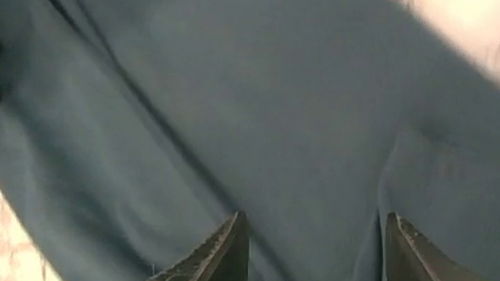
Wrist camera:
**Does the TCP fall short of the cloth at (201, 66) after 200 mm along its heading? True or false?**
False

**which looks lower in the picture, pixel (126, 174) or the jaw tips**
The jaw tips

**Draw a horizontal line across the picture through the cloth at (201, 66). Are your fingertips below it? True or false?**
True

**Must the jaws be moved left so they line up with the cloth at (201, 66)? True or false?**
True

